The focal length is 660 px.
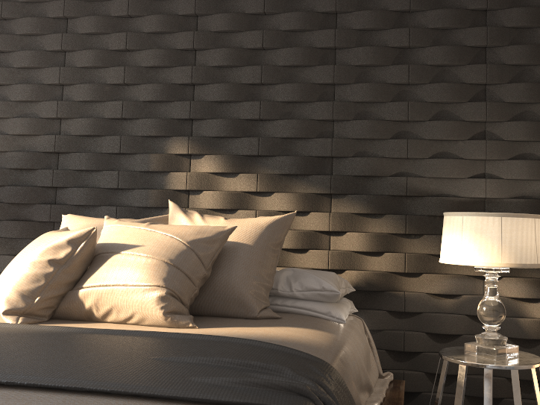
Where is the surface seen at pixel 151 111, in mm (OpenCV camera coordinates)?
(-672, -517, 3743)

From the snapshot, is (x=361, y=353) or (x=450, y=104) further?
(x=450, y=104)

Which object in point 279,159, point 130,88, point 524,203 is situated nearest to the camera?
point 524,203

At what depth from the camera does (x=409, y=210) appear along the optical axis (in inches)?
135

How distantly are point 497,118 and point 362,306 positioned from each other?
1.20 metres

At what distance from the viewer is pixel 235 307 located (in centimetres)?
280

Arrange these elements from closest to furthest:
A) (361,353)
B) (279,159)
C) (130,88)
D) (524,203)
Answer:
(361,353), (524,203), (279,159), (130,88)

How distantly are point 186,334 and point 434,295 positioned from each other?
1.60m

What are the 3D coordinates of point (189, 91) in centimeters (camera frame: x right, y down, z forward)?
(-46, -63, 371)

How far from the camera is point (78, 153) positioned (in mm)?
3796

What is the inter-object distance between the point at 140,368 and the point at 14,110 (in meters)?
2.59

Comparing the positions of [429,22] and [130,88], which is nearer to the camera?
[429,22]

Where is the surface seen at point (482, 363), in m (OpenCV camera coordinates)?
(0.89, 0.67, 2.73)

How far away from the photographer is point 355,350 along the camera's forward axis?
2.70 meters

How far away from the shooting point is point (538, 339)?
324cm

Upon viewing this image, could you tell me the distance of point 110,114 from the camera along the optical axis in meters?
3.78

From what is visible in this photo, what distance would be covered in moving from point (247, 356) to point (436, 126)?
1868mm

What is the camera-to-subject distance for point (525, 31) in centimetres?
332

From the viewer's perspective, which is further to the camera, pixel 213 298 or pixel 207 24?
pixel 207 24

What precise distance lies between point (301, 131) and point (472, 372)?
1519 mm

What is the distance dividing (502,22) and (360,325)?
1.73m

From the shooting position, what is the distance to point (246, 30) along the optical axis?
143 inches

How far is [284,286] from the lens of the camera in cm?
307
